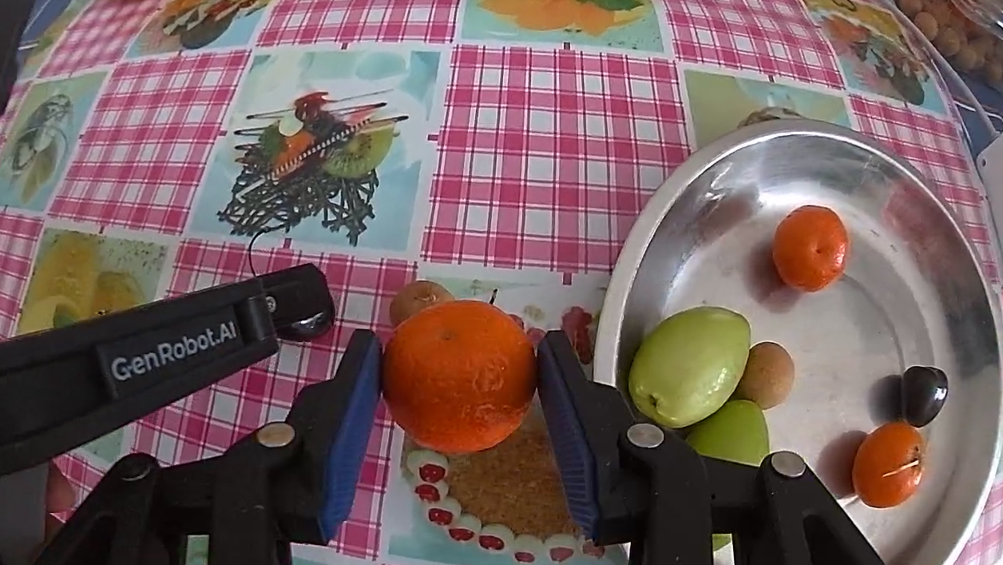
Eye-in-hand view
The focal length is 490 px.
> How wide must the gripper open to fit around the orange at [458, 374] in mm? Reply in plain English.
Roughly 38 mm.
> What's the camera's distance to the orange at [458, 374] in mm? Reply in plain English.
About 110 mm.
